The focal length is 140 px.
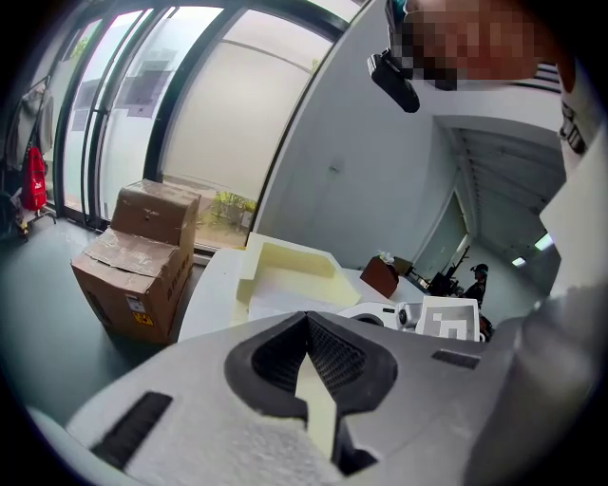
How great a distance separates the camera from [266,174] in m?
1.057

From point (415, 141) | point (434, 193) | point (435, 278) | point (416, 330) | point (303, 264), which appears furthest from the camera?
point (435, 278)

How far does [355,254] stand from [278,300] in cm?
124.8

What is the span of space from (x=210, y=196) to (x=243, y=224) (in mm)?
380

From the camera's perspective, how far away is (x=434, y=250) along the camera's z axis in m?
2.451

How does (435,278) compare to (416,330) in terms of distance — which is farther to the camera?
(435,278)

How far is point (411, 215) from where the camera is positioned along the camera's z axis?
145.8 centimetres

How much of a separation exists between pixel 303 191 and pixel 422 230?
6.037 ft

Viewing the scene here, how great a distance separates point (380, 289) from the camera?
55.1cm

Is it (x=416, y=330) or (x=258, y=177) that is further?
(x=258, y=177)

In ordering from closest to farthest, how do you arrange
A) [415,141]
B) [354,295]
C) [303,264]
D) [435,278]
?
[354,295], [303,264], [415,141], [435,278]

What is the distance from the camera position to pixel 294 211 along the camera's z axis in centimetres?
100.2

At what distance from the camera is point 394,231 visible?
1468 mm

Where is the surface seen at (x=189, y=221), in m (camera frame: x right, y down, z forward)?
(-0.717, -0.128, 0.755)

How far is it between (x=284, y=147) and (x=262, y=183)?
0.378 meters

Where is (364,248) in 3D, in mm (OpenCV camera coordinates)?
(625, 64, 1417)

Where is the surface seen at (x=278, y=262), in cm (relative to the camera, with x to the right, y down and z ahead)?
(-7.8, 6.4, 43.9)

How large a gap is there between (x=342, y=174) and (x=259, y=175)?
0.659 metres

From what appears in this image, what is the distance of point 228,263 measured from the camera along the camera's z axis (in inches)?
14.13

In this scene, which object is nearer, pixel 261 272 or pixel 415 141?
pixel 261 272

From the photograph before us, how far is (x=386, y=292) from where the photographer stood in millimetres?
534

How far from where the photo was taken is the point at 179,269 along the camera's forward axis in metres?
0.708

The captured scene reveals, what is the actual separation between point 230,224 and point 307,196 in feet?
2.447
